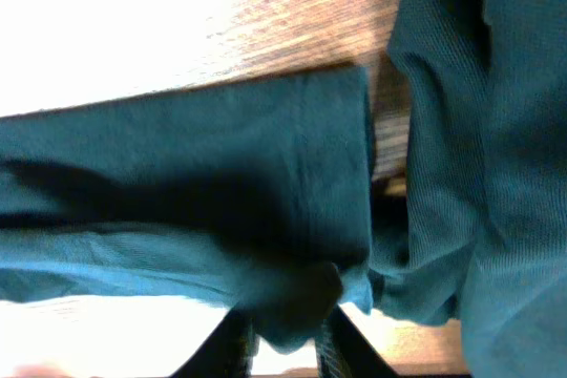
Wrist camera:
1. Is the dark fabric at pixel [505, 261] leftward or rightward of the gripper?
right
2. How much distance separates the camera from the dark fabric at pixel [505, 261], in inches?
4.6
